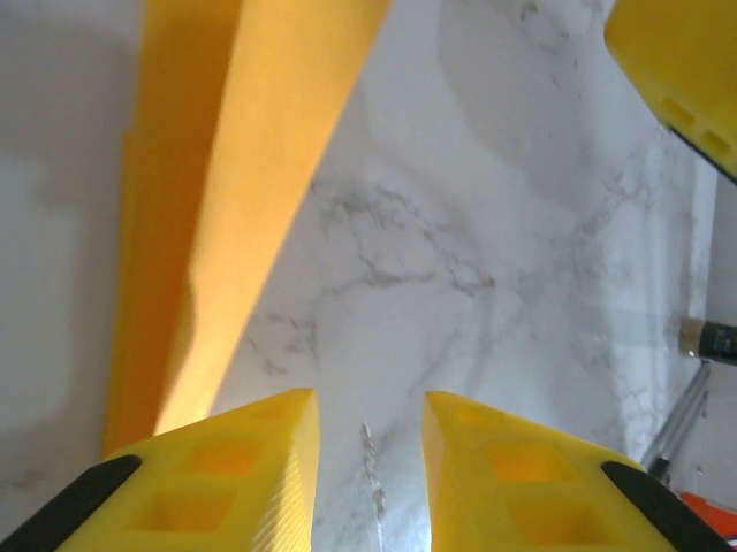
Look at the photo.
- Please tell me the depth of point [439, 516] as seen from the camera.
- 7.7 centimetres
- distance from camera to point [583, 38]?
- 20.9 centimetres
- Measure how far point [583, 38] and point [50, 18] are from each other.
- 21.7 centimetres
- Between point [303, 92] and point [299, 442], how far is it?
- 7.6 centimetres
